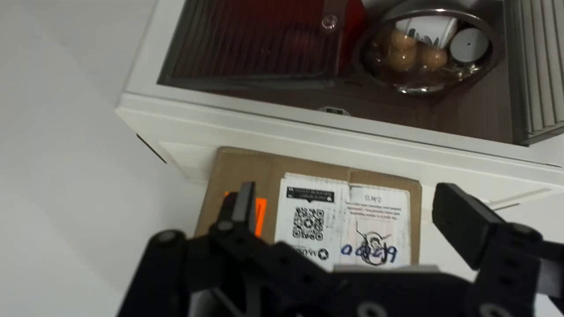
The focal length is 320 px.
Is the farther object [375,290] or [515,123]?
[515,123]

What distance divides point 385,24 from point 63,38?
68.6 cm

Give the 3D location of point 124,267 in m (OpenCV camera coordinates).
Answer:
(-0.310, 0.213, 0.634)

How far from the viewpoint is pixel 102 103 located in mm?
691

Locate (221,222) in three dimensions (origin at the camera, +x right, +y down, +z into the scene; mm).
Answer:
(-22, 23, 117)

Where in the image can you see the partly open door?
(255, 44)

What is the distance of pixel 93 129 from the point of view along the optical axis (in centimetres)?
68.1

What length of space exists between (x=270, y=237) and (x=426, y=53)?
0.367 metres

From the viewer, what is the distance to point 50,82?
0.698 m

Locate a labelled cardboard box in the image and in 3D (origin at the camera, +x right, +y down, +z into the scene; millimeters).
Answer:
(348,172), at (78, 15, 388)

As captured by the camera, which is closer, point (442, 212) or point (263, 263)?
point (263, 263)

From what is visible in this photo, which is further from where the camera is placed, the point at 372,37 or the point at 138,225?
the point at 138,225

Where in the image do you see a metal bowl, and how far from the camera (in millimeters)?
(414, 88), 595 millimeters

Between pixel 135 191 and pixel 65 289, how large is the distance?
0.725 ft

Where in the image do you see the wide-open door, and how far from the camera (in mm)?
(539,66), 331 mm

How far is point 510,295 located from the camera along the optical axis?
0.078 m

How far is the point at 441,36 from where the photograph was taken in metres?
0.436

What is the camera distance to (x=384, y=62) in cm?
54.9

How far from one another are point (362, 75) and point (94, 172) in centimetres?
57.0

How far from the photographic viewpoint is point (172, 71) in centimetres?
35.0

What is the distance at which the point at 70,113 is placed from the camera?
2.252 feet
